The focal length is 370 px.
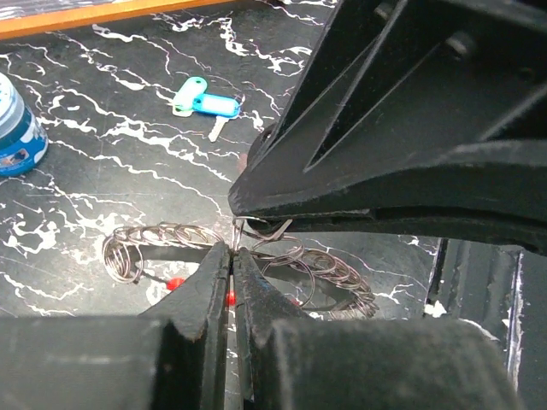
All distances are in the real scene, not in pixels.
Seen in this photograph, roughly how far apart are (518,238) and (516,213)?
0.048ft

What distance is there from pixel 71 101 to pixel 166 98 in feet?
0.318

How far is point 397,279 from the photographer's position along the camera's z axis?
32.7 centimetres

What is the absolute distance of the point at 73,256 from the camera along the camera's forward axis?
293mm

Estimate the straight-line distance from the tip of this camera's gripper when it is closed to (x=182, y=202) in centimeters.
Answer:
19.3

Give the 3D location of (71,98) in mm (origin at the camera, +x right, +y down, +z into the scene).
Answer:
(-208, -110, 361)

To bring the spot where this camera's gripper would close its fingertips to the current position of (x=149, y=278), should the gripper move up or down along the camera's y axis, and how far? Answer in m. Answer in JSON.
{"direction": "down", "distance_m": 0.041}

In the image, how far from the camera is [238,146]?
14.27 inches

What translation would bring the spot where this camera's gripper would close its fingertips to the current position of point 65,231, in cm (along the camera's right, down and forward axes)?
(-16.2, 0.3, 15.4)

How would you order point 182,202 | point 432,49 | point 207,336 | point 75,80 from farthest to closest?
point 75,80
point 182,202
point 432,49
point 207,336

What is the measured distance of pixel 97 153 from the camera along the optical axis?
338 millimetres

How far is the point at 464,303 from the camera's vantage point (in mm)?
329

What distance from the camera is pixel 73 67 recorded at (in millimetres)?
378

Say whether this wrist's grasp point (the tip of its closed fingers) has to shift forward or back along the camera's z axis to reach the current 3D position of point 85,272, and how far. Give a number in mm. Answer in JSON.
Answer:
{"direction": "forward", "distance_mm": 142}

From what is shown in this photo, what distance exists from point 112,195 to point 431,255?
29.1cm

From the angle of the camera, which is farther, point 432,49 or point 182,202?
point 182,202

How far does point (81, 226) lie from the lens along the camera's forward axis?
1.002ft

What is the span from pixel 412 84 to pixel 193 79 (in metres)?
0.336

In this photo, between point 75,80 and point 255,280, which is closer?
point 255,280

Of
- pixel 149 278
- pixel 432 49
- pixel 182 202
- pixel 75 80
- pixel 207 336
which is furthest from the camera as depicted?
pixel 75 80

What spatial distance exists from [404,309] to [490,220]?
261 mm

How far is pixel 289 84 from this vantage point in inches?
15.98

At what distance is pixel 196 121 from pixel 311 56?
27.8 centimetres

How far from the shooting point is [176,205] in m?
0.327

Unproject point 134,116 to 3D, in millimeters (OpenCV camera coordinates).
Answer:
(-141, -89, 361)

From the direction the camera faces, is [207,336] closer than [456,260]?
Yes

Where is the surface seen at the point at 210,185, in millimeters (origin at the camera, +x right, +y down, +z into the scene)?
(-59, -18, 340)
